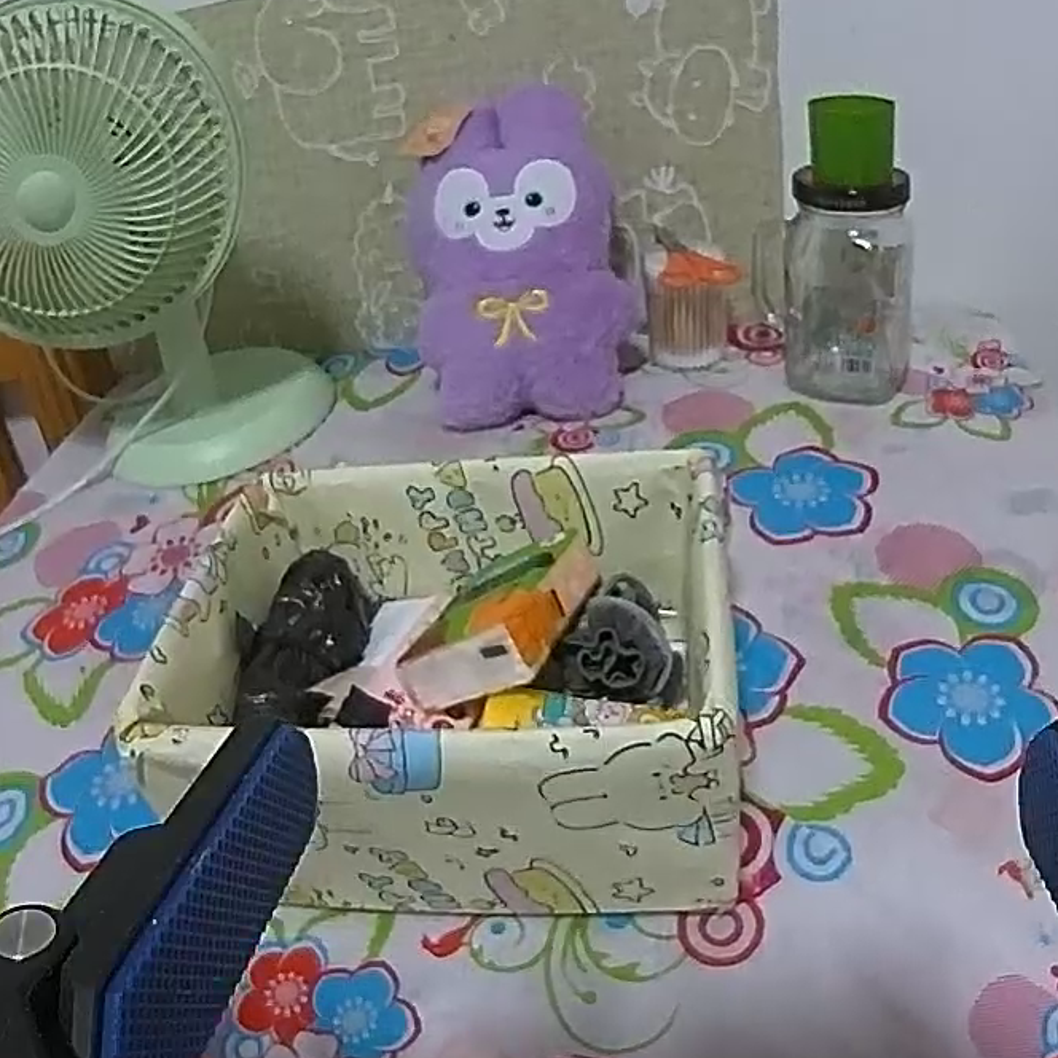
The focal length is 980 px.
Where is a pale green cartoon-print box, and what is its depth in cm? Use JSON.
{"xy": [623, 813], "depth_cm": 27.5}
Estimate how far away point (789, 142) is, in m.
0.67
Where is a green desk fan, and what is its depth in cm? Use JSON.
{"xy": [75, 164], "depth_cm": 43.5}
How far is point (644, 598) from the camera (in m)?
0.41
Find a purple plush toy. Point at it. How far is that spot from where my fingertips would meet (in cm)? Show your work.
Where the fingertips would meet: at (672, 732), depth ≈ 12.9 cm
Purple plush toy: at (509, 215), depth ≈ 59.6 cm
Forward = object depth − fingertip depth = 59.6 − 12.9 = 46.7 cm
Right of the fingertips ≈ -9.8 cm
Down from the fingertips ≈ -19.0 cm
Distance = √(forward² + right² + down²) = √(46.7² + (-9.8)² + (-19.0)²) = 51.4 cm
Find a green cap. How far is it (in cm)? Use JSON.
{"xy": [853, 129], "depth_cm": 53.7}
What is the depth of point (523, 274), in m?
0.59
